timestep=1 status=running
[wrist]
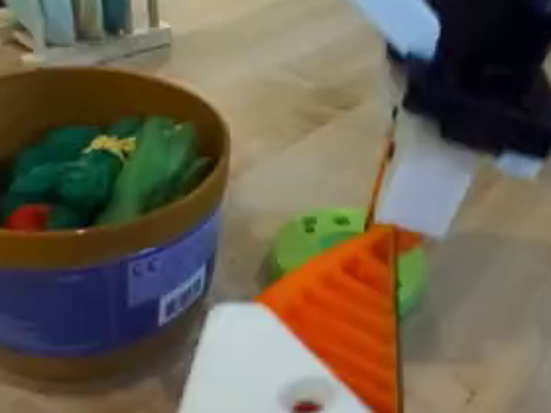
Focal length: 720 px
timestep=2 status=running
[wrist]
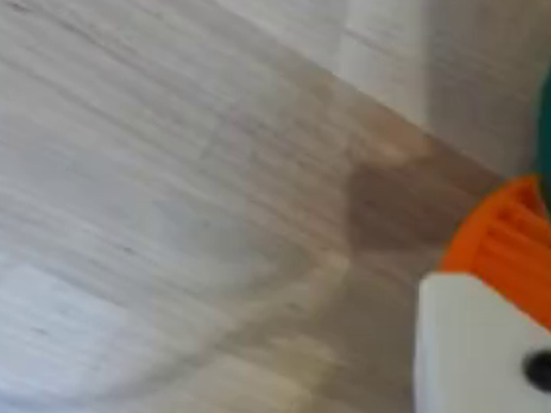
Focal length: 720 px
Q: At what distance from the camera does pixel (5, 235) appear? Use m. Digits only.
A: 0.216
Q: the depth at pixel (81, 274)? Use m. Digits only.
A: 0.219
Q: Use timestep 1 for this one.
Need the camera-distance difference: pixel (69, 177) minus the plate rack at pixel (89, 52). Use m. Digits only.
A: -0.277
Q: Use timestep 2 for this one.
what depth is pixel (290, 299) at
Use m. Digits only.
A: 0.217
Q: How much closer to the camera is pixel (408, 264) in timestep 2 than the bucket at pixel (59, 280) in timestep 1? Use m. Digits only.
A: 0.085
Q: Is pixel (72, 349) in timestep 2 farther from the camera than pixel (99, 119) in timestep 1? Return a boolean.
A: false
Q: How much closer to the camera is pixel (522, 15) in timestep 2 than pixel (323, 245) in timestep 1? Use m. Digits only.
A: 0.230
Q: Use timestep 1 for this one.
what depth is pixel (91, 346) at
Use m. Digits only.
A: 0.324
